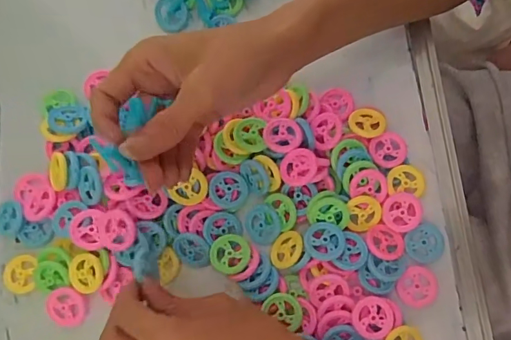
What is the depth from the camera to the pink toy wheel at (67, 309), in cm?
32.8
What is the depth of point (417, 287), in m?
0.319
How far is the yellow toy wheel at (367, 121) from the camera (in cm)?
34.7
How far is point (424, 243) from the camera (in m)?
0.326
